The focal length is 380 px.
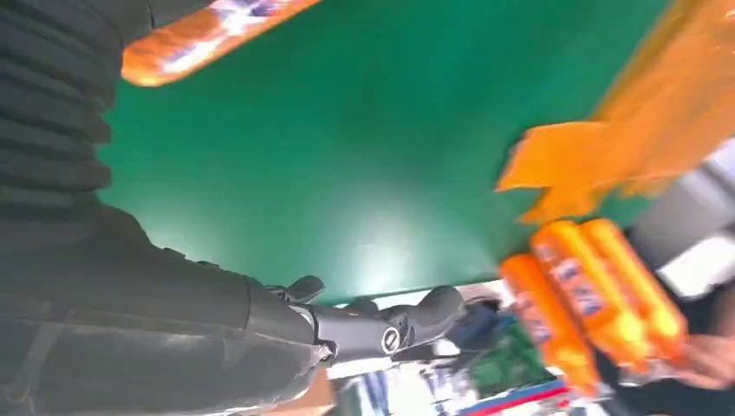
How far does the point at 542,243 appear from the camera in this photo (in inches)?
29.50

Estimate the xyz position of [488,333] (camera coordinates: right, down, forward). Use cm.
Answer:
(31.8, 32.4, 98.9)

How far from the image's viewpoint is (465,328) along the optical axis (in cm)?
103.8

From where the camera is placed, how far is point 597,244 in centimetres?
75.1

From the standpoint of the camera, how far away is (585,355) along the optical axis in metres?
0.679

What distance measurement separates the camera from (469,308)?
1000 millimetres

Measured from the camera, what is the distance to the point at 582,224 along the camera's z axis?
30.55 inches

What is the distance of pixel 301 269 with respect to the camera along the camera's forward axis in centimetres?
64.6

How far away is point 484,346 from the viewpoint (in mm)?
986

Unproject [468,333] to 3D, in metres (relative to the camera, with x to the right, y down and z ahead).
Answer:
(0.279, 0.341, 1.041)

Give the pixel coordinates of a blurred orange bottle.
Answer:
[208,35]
